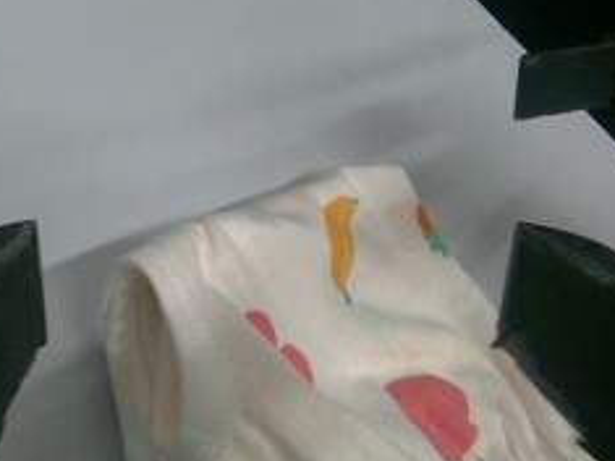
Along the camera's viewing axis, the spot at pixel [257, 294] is 161 mm out.
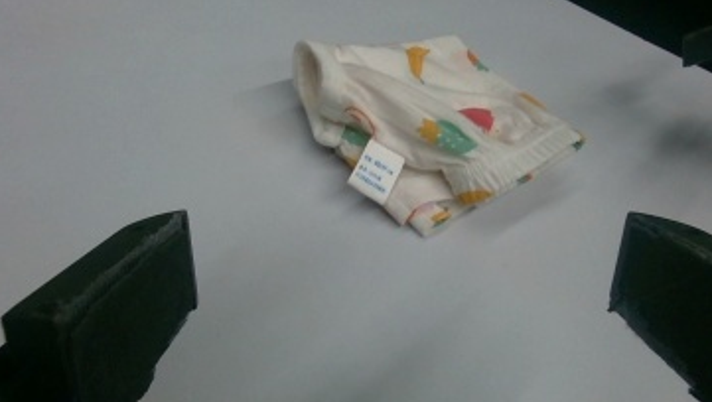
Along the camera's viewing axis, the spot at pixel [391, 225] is 206 mm out.
